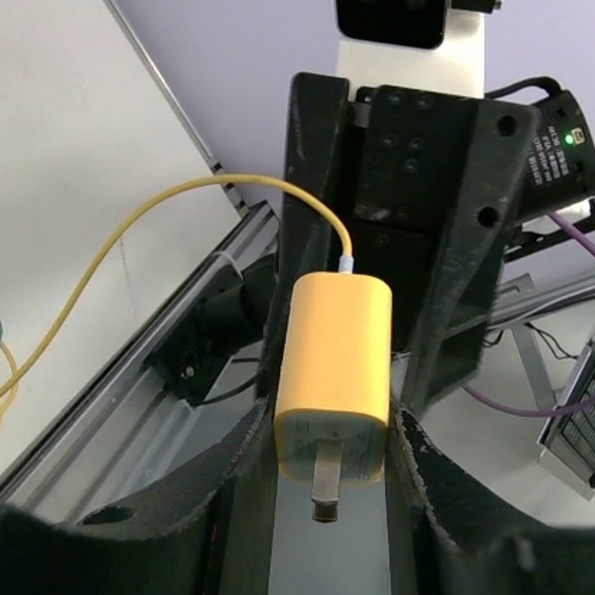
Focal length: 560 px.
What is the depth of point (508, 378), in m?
1.032
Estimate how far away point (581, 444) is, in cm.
75.9
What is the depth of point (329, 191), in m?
0.195
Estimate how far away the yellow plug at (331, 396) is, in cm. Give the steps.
Actual size ≈ 2.5 cm
Opposite edges: (278, 391), (388, 402)
Size in pixels = √((388 − 278)² + (402 − 391)²) = 111 px
Distance = focal length × actual size ÷ size in pixels = 560 × 2.5 ÷ 111 = 12.6 cm
